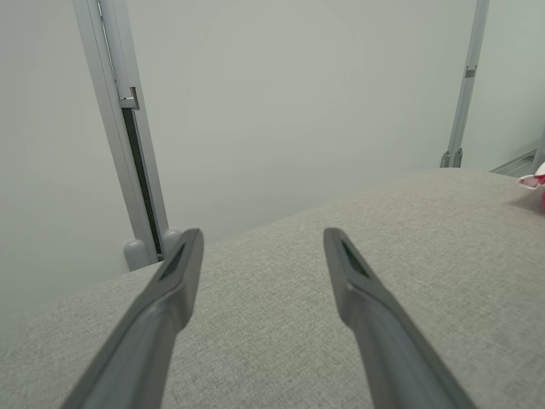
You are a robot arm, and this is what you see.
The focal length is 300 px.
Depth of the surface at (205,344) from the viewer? 0.187 meters
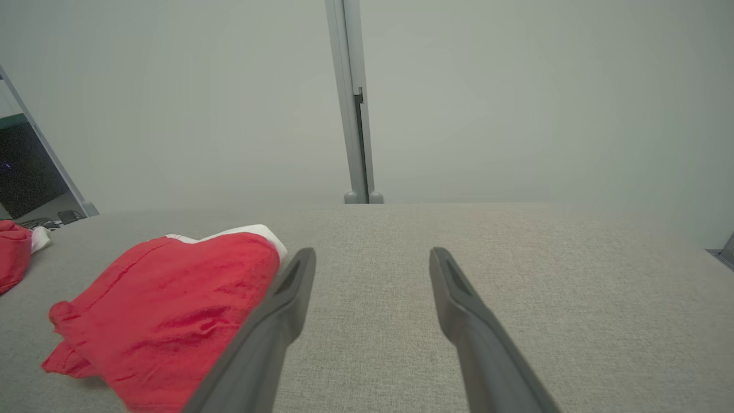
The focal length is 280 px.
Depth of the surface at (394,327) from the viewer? 0.242 meters
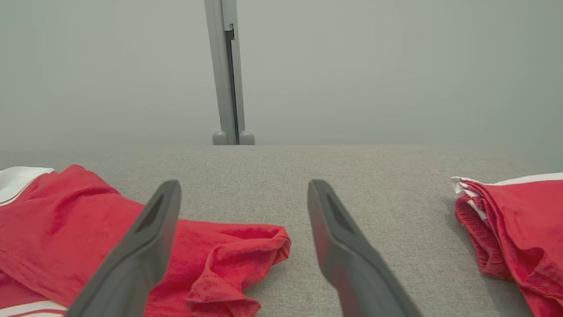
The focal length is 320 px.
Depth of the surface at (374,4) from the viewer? 0.669 meters
